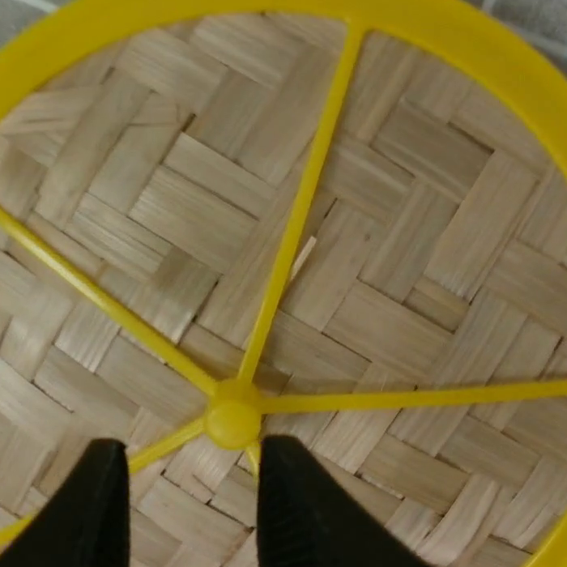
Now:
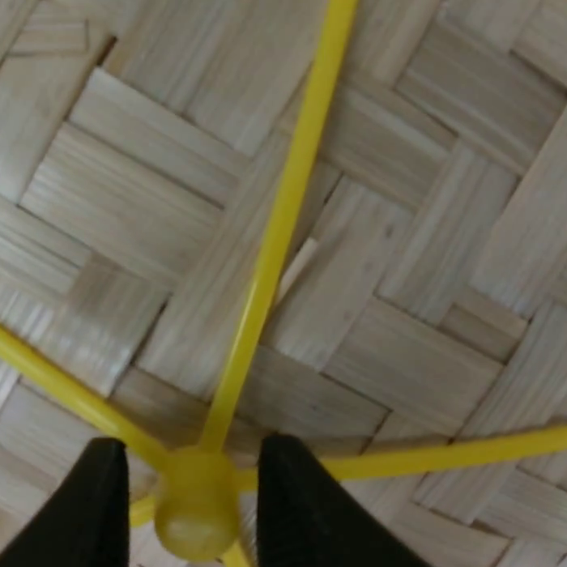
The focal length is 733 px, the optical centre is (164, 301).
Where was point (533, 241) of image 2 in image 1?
[469, 248]
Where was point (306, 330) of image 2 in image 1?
[314, 305]
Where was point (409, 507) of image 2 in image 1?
[386, 437]
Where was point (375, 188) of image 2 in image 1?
[359, 209]
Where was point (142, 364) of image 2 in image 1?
[200, 322]
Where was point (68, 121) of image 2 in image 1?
[162, 164]
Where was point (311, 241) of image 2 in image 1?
[312, 238]
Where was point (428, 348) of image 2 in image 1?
[399, 321]
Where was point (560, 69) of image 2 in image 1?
[480, 134]
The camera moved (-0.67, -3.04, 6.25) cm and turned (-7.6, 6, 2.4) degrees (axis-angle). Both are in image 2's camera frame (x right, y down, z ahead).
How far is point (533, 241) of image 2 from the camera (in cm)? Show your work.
In image 1: (469, 248)
Lens distortion: small
Corrected for the turn = (469, 248) rotated by (7.6, -6, -2.4) degrees = (383, 141)
Parallax in x = 383 - 533 = -150 px
Pixels from centre = 383 - 164 = 219 px
Depth = (focal length × move right - pixels from centre × move ahead) / parallax = (733 × (-0.67) - 219 × 6.25) / (-150) = (-491.11 - 1368.75) / (-150) = -1859.86 / (-150) = 12.4 cm
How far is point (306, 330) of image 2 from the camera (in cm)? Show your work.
In image 1: (314, 305)
Lens distortion: small
Corrected for the turn = (314, 305) rotated by (7.6, -6, -2.4) degrees = (234, 203)
Parallax in y = 203 - 330 = -127 px
Pixels from centre = 203 - 301 = -98 px
Depth = (focal length × move down - pixels from centre × move ahead) / parallax = (733 × (-3.04) - (-98) × 6.25) / (-127) = (-2228.32 - (-612.5)) / (-127) = -1615.82 / (-127) = 12.7 cm
